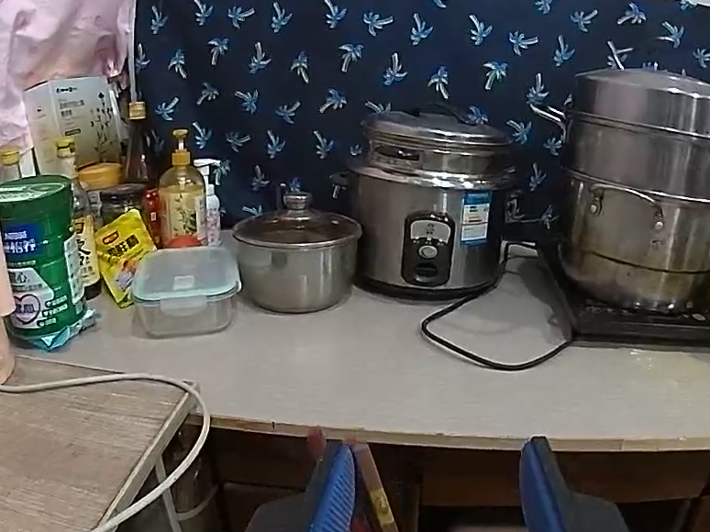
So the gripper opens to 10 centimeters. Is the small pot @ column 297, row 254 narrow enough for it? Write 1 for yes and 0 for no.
0
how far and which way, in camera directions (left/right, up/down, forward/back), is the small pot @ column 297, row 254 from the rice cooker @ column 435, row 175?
left by 18.7 centimeters, down by 11.2 centimeters, back by 2.4 centimeters
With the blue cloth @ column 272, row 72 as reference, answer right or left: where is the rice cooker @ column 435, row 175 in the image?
right
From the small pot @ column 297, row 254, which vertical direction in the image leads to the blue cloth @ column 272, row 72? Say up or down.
up
